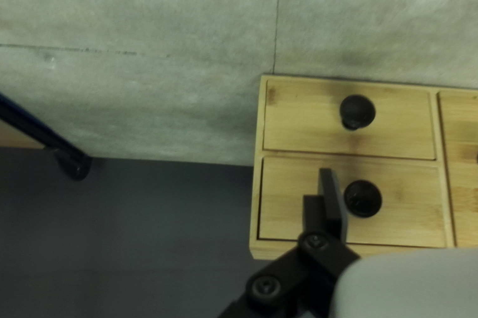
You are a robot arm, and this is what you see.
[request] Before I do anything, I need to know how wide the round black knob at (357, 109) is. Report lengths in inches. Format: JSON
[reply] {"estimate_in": 1.2}
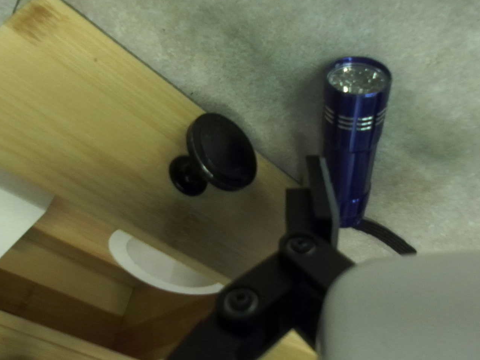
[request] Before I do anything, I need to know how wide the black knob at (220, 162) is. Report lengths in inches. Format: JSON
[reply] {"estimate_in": 1.2}
